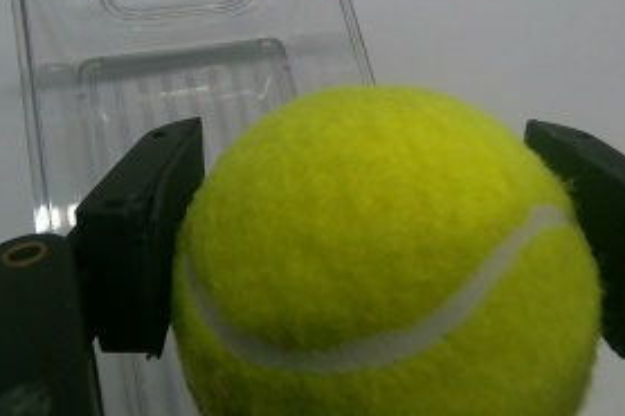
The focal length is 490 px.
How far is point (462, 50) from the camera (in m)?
0.260
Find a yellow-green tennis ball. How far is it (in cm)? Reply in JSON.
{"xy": [387, 288], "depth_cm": 6.0}
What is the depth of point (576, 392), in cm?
6.4
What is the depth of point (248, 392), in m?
0.064
